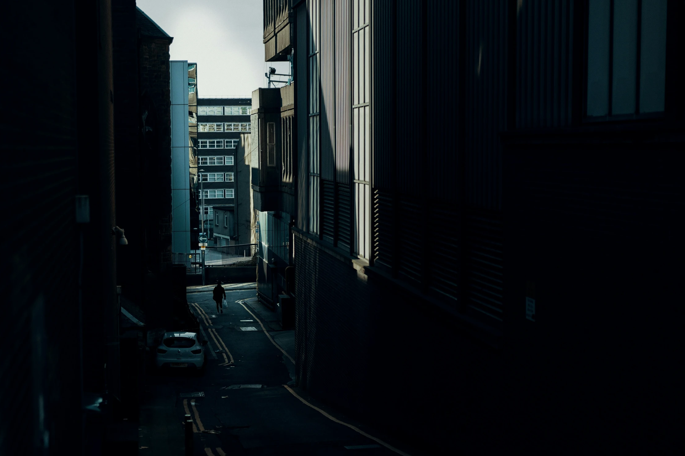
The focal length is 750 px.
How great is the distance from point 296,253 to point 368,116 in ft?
32.2

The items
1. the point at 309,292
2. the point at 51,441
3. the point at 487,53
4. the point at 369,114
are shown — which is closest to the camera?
the point at 51,441

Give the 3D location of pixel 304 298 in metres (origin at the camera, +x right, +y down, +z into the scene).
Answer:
(-1.26, 2.32, 24.52)

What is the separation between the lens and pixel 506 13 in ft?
32.1

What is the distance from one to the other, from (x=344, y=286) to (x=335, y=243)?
1.83m

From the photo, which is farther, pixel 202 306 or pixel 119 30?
pixel 202 306

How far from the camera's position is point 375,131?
54.5ft

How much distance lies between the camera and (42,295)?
19.6 ft

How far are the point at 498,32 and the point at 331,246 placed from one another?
1150 centimetres

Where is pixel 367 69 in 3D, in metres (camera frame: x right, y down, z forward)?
(0.57, -3.66, 17.22)

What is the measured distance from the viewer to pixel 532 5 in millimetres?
9072

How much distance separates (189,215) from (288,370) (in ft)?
43.3

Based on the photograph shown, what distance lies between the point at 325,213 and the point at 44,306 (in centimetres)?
1608

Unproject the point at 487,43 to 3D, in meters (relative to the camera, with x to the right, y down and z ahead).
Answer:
(2.03, -2.59, 10.47)

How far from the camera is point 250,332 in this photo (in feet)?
123

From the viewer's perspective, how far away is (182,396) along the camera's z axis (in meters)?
22.6

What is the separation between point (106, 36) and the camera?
1559 cm

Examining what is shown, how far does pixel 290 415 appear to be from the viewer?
61.1 feet

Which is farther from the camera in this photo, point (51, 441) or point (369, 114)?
point (369, 114)

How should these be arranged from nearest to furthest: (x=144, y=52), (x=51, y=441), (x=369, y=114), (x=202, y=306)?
1. (x=51, y=441)
2. (x=369, y=114)
3. (x=144, y=52)
4. (x=202, y=306)

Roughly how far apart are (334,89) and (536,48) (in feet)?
38.9

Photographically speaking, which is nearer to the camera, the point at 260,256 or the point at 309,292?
the point at 309,292

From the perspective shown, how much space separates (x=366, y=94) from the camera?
17342mm
